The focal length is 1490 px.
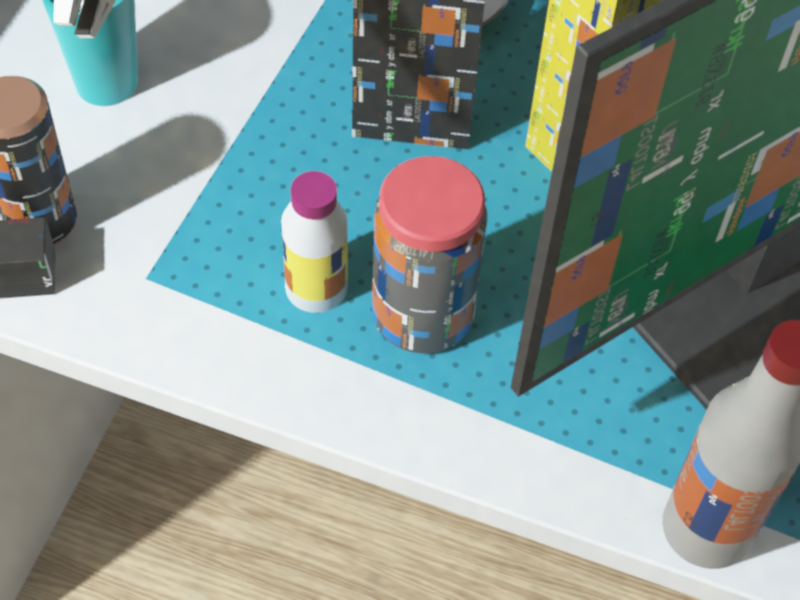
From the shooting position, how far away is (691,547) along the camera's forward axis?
94.4 cm

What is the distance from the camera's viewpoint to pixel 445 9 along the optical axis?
1.012 m

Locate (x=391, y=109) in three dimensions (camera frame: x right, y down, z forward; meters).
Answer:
(-0.006, -0.141, 1.107)

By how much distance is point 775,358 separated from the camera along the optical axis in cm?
77.7

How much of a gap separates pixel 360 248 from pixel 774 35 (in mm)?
410

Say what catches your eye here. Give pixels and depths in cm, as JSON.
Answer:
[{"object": "bottle", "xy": [315, 244], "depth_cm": 98.5}, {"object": "jar", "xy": [427, 253], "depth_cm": 93.5}]

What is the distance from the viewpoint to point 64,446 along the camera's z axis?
1.787m

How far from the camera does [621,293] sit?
0.886 m

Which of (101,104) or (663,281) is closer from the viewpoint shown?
(663,281)

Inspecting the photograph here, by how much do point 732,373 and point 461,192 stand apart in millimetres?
240

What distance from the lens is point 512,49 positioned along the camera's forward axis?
1.193m

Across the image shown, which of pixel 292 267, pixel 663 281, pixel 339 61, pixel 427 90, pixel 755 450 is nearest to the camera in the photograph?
pixel 755 450

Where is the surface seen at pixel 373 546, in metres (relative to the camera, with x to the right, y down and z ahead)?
(-0.033, 0.304, 1.841)

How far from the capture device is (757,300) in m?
1.059

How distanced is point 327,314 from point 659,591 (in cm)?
91.9

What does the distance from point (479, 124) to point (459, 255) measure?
0.239m

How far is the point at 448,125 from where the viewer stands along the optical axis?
1114mm

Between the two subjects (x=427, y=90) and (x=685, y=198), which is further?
(x=427, y=90)
